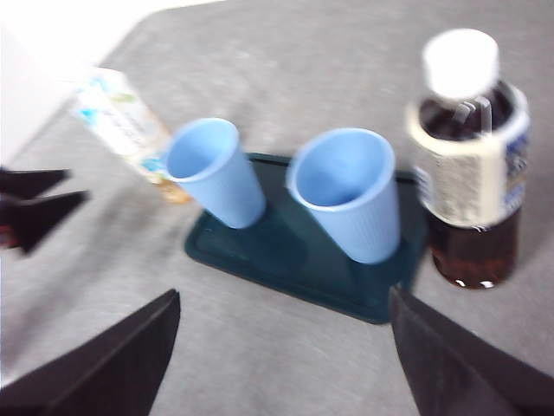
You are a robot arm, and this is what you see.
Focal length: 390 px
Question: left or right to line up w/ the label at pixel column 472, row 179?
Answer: Right

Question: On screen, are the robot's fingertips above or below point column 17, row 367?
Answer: Above

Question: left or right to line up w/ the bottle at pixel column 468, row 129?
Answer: Right

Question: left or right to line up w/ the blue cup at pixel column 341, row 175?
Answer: Right

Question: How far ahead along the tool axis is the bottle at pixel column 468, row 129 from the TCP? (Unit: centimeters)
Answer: Around 9.9 cm

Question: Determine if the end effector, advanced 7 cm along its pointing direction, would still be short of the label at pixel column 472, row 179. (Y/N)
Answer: Y

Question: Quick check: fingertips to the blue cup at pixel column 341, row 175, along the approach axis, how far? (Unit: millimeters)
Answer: Around 239 mm

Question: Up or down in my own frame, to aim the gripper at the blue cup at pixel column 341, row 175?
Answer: Down

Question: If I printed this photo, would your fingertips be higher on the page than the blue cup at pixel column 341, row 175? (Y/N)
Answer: N

